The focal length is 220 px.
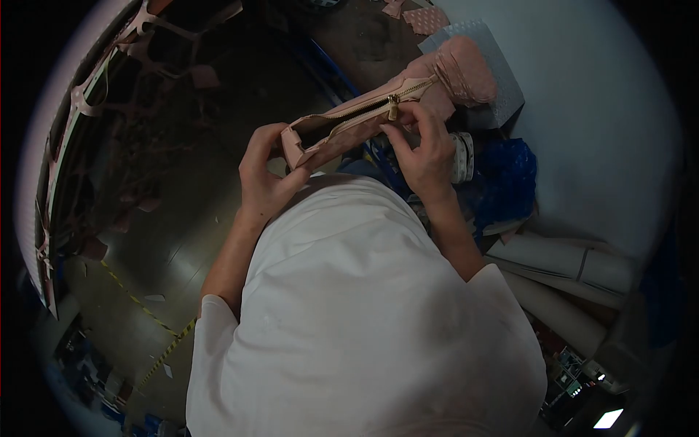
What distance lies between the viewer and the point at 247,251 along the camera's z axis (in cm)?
30.0

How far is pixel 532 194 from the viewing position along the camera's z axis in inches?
29.35

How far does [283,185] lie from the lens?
26.7cm

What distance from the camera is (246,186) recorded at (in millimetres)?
254

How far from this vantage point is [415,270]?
0.687ft

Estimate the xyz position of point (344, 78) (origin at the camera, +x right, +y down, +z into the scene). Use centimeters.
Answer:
(-3.3, -52.9, 65.6)

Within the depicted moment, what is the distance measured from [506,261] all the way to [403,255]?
121.7 centimetres

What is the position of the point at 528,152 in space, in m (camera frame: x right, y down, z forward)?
(0.711, -0.312, 0.663)

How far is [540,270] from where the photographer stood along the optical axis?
0.99 metres

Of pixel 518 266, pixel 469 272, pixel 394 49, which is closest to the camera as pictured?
pixel 469 272

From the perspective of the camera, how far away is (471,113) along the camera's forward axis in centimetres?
73.9

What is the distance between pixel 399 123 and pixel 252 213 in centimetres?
23.0

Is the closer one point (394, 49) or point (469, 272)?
point (469, 272)

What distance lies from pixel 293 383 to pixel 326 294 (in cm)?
8.0

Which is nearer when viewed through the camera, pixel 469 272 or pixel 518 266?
pixel 469 272

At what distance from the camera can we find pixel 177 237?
1.17 metres

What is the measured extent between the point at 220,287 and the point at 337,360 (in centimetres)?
24.0

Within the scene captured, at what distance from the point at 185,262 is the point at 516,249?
217.6 cm

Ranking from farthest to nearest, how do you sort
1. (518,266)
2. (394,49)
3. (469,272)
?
(518,266) → (394,49) → (469,272)

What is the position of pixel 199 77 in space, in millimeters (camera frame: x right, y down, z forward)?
(-523, -512, 488)

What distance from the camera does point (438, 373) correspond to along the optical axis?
0.13 meters

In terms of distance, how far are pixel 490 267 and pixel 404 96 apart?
27.6 cm
